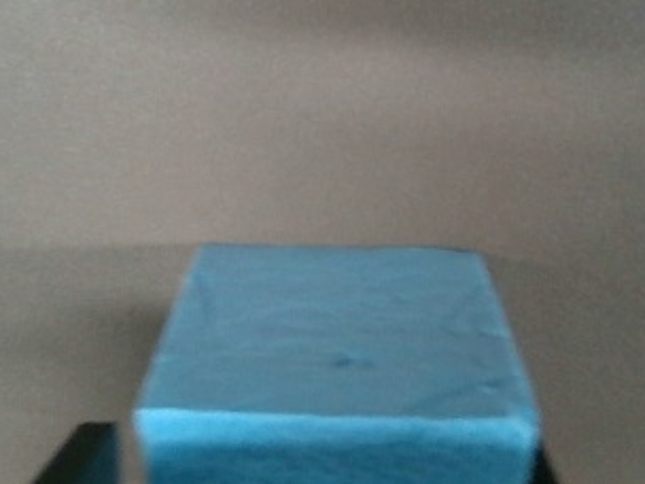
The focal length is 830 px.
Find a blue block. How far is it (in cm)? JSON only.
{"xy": [336, 417], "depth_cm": 11.5}
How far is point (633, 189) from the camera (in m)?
0.17
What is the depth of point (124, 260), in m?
0.17
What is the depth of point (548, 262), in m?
0.17
